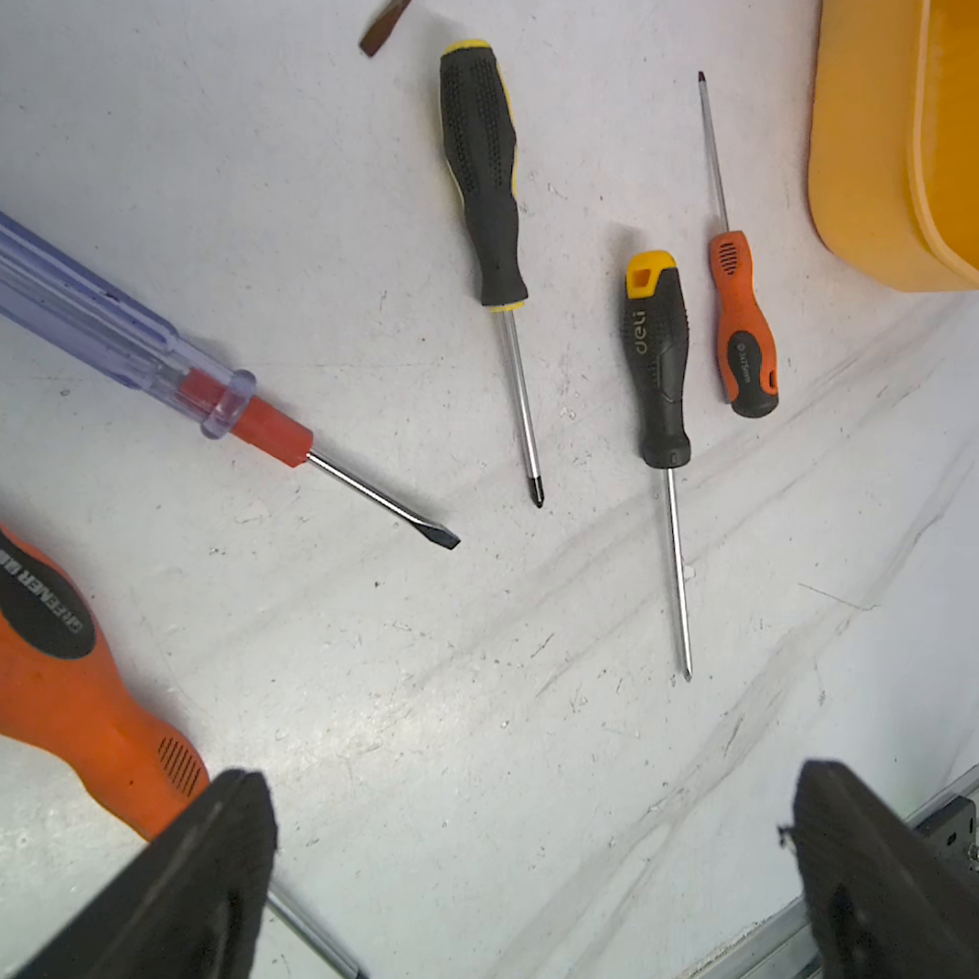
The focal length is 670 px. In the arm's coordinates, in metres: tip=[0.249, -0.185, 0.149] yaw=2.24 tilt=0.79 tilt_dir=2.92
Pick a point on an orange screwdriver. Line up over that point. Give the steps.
Orange screwdriver: at (17, 639)
Spot straight below the gripper: (235, 593)
Gap right in the picture ≈ -0.053 m
Gap up in the picture ≈ 0.005 m (measured in the arm's xy plane; from this camera angle, the point appears below the landing spot)
Picture right, in the arm's axes = (cos(yaw), sin(yaw)) = (cos(2.24), sin(2.24)) = (-0.620, 0.784)
Picture up, in the arm's axes = (-sin(yaw), cos(yaw)) = (-0.784, -0.620)
Move = gap right × picture right + gap up × picture up = -0.053 × (-0.620, 0.784) + 0.005 × (-0.784, -0.620) = (0.029, -0.045) m
Goal = tip + move = (0.249, -0.185) + (0.029, -0.045) = (0.278, -0.230) m
Distance to move = √(0.029² + (-0.045)²) = 0.054 m
Lined up already (within 0.02 m)? 0.054 ≥ 0.02, so no
